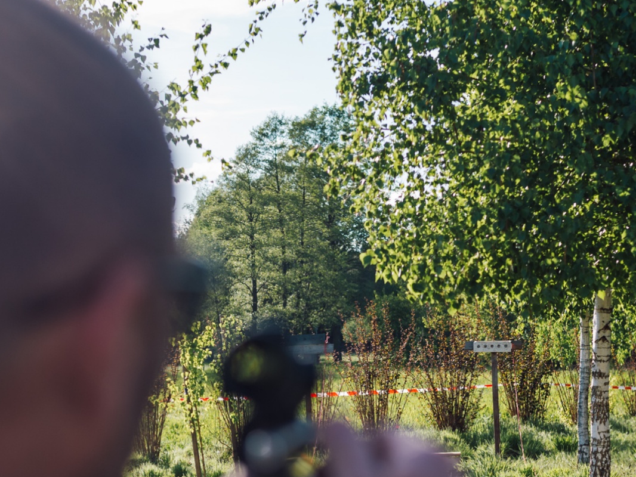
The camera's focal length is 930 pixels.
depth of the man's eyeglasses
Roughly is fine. Looks like 49 centimeters.
